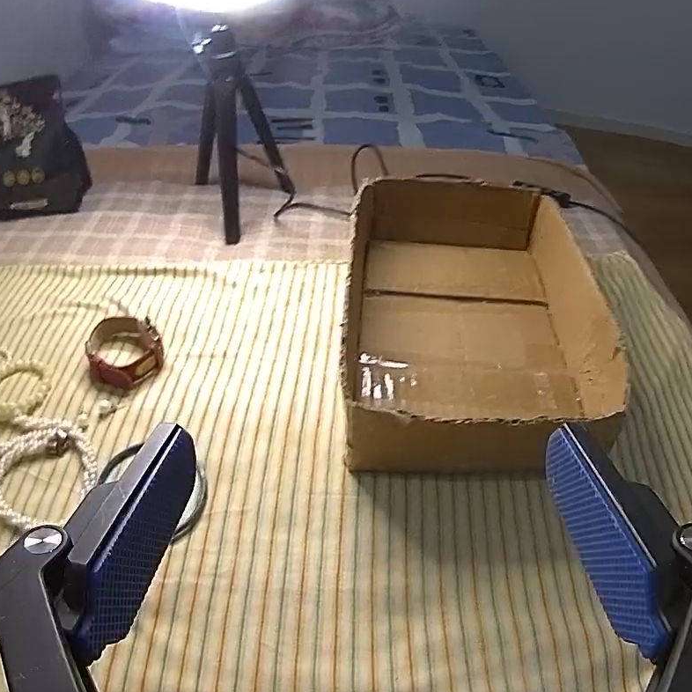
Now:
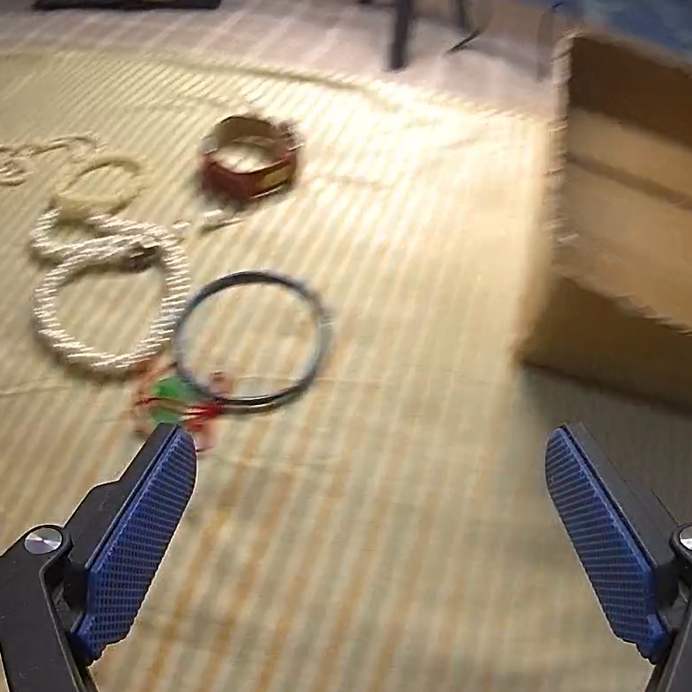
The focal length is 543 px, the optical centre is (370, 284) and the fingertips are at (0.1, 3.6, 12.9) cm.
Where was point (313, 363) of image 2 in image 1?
[198, 502]
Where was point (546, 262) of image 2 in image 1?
[344, 397]
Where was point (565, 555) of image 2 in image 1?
[417, 602]
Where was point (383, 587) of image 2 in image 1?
[279, 649]
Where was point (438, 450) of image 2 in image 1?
[299, 547]
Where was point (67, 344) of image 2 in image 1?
[19, 519]
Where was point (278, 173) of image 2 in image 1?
[148, 361]
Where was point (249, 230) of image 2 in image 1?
[134, 411]
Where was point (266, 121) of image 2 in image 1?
[132, 317]
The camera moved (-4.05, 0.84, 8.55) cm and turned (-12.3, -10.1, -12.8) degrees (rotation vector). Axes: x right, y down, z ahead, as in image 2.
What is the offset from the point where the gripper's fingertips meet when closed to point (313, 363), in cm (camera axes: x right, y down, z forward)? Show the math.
Same point in image 1: (198, 502)
Lens distortion: too large to triangulate
Depth by eye ≈ 23.5 cm
Right of the camera = (x - centre x) × depth / focal length = (313 - 370) × 23.5 / 543 = -2.5 cm
Down from the camera = (y - centre y) × depth / focal length = (363 - 284) × 23.5 / 543 = 3.4 cm
Offset = (right, down, depth) - fingertips = (-2.5, 3.4, 23.5) - (0.1, 3.6, 12.9) = (-2.6, -0.2, 10.6) cm
Would closing now pinch that exact spot? no
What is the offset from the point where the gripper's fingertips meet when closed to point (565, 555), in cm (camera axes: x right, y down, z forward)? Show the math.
Same point in image 1: (417, 602)
Lens distortion: too large to triangulate
Depth by eye ≈ 18.9 cm
Right of the camera ≈ 7.9 cm
Down from the camera ≈ 10.9 cm
Offset = (right, down, depth) - fingertips = (7.9, 10.9, 18.9) - (0.1, 3.6, 12.9) = (7.8, 7.3, 6.0) cm
Would closing now pinch that exact spot? no
